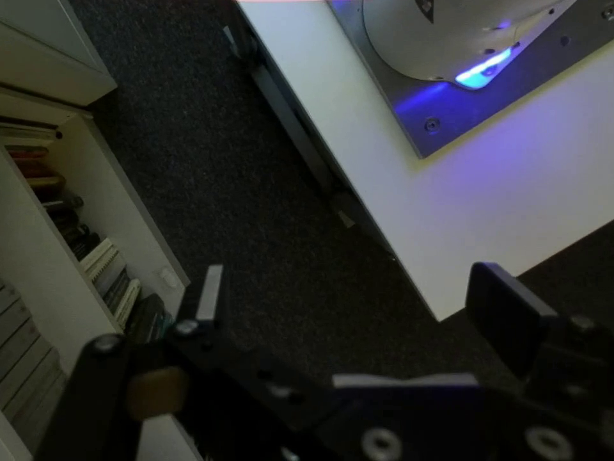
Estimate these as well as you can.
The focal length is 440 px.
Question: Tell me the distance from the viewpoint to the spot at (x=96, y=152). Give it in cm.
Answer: 110 cm or so.

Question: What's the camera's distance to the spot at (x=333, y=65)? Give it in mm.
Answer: 470 mm from the camera.

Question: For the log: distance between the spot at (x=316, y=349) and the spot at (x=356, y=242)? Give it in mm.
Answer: That's roughly 340 mm.

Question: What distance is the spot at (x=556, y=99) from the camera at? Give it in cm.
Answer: I'd say 49 cm.

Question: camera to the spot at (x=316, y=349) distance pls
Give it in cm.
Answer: The camera is 131 cm from the spot at (x=316, y=349).

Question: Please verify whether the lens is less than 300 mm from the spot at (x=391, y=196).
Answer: no

